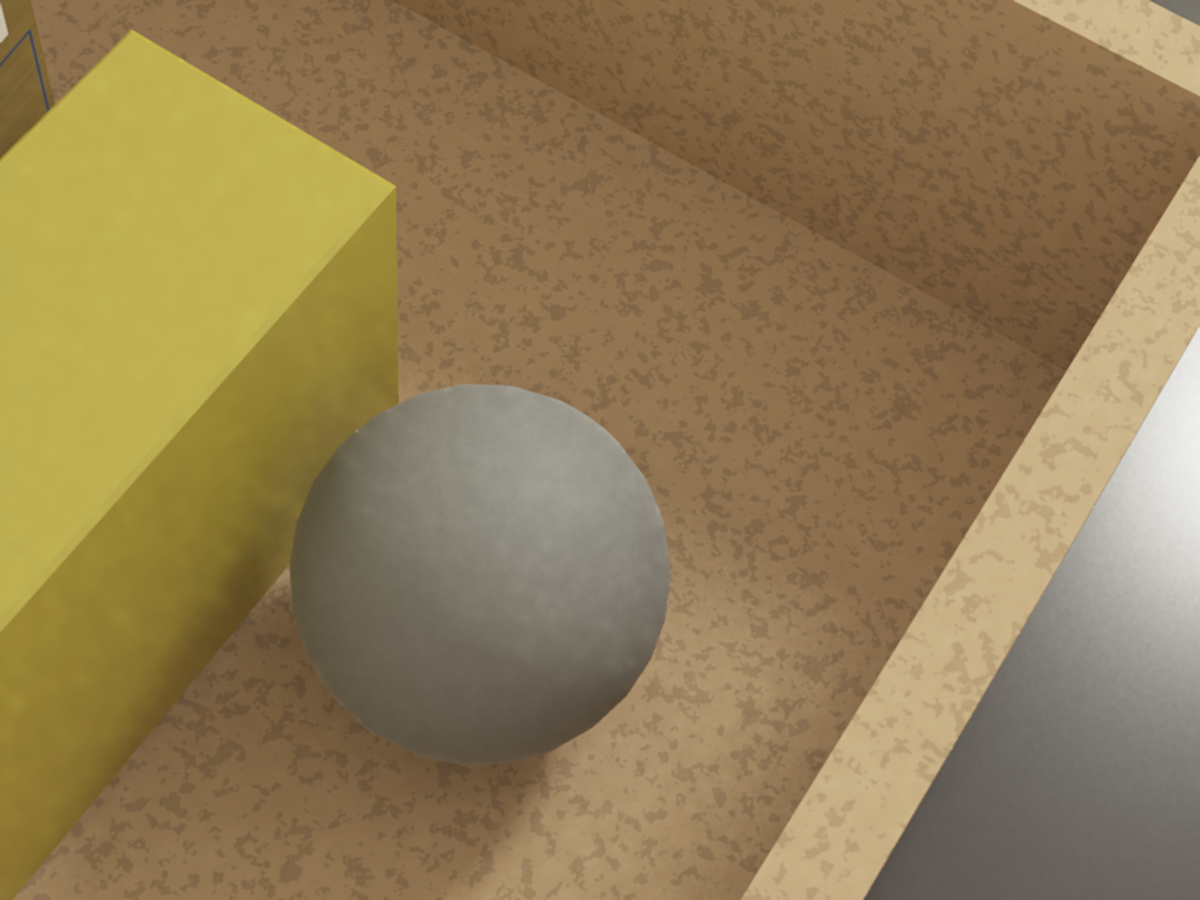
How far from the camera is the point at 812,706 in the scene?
330 mm

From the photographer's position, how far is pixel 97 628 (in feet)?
0.92

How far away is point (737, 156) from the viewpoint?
36.8cm

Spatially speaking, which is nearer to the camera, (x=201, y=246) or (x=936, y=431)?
(x=201, y=246)

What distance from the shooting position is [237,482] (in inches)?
11.67

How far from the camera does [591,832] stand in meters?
0.32

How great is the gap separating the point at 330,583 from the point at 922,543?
10.2cm

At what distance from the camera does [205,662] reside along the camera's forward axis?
1.064 ft

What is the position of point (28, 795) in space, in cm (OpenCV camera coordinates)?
(-7.5, 4.5, 29.0)

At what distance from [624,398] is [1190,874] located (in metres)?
0.11

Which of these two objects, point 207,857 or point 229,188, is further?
point 207,857

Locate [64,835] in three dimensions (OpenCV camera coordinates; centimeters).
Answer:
(-7.5, 5.4, 31.1)

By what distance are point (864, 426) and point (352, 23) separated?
116 millimetres

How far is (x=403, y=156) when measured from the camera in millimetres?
373

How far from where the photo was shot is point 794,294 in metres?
0.36

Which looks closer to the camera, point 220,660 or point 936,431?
point 220,660

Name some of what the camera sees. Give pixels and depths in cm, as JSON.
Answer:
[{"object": "ball", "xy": [479, 574], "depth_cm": 28.1}]

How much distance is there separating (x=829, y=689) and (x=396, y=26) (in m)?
0.14
